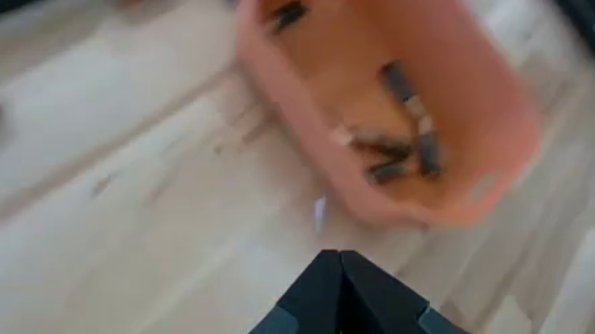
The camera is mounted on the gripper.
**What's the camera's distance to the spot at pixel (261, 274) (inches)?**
I'd say 10.3in.

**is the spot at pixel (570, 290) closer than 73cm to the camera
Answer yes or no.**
Yes.

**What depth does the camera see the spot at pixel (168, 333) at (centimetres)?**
Depth: 23.0cm.

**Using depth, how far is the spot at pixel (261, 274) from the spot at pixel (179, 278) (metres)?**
Close to 0.049m.

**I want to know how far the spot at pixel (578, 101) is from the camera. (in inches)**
The spot at pixel (578, 101) sits about 18.9in away.

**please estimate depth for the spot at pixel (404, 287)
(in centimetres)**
That's 8.1cm.

